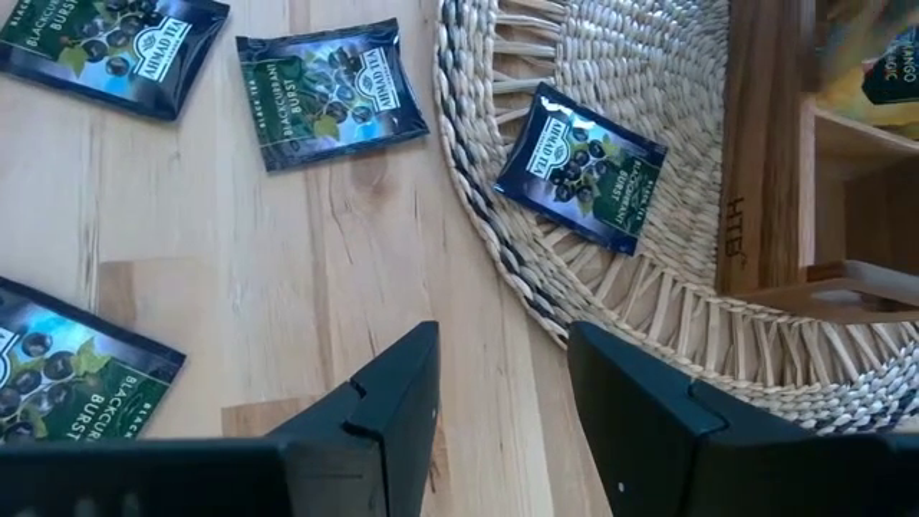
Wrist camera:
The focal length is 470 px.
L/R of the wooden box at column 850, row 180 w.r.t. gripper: right
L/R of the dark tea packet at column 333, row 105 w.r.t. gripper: left
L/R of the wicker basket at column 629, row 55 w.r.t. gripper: right
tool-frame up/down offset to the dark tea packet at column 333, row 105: up 47 mm
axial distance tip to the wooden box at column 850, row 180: 154 mm
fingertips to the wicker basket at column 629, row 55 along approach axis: 185 mm
